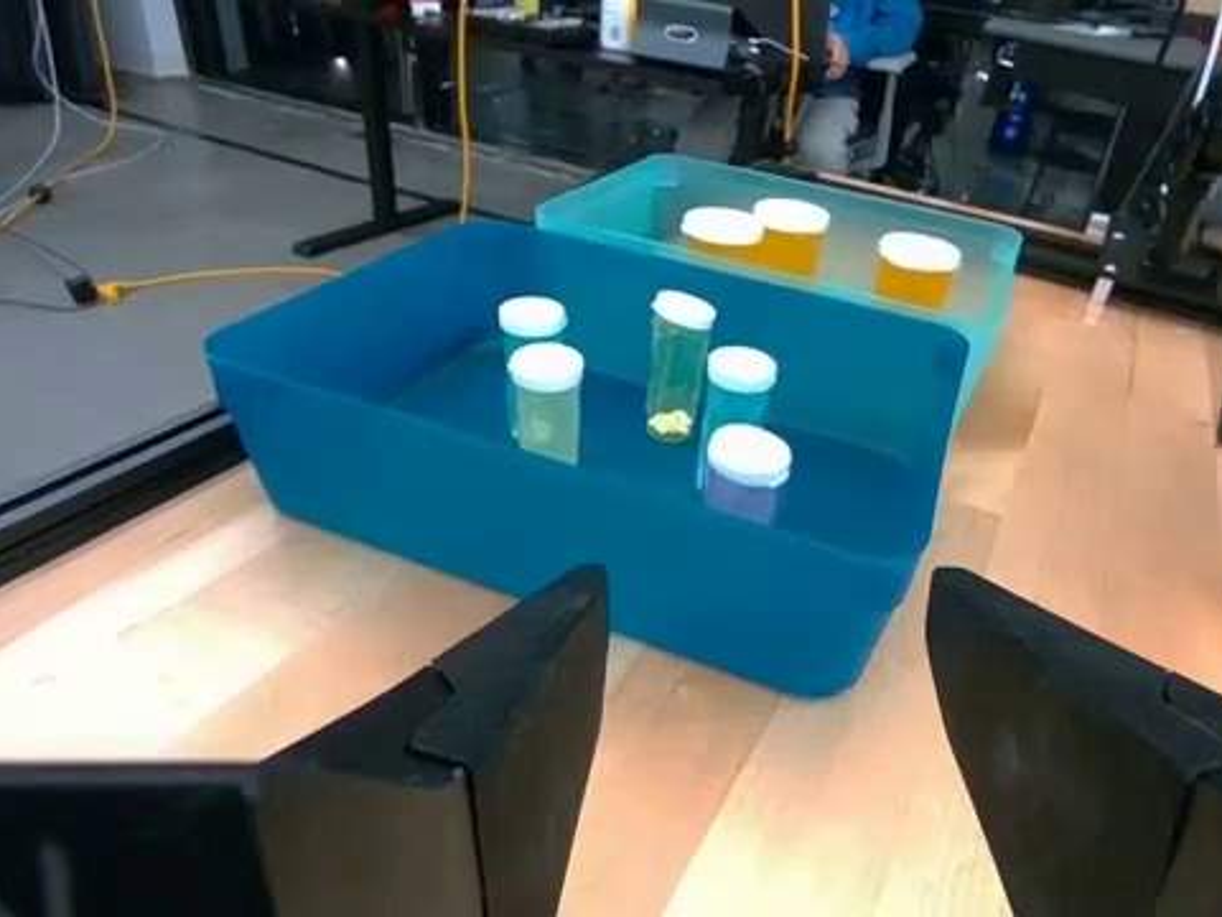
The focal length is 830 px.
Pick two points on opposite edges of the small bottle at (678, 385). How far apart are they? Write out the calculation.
Actual size: about 6.9 cm
Edge pixels: (675, 442), (684, 295)
Size in pixels = sqrt((684 - 675)^2 + (442 - 295)^2) = 147 px
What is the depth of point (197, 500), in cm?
32.4
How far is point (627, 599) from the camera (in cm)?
27.1
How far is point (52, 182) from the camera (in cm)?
244.7
